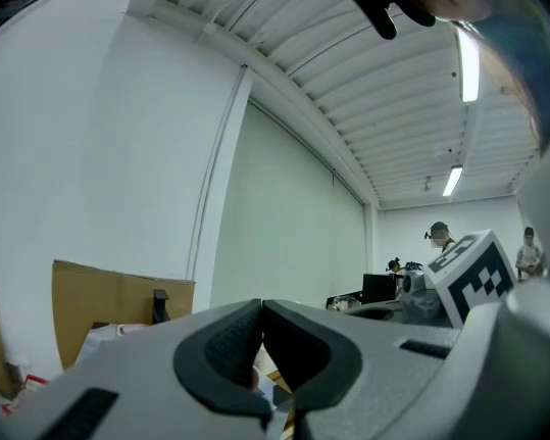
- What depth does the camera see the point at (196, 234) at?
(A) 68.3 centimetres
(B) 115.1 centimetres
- (A) 68.3 centimetres
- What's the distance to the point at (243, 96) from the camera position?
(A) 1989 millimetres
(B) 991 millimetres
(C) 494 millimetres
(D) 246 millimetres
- (B) 991 millimetres
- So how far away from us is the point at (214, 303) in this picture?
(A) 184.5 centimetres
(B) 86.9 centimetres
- (B) 86.9 centimetres
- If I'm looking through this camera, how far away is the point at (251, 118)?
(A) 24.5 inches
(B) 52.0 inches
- (B) 52.0 inches
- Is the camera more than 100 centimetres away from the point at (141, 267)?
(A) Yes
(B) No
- (B) No
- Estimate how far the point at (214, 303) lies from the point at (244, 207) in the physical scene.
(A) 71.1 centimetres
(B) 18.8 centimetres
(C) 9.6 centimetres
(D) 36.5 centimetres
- (A) 71.1 centimetres
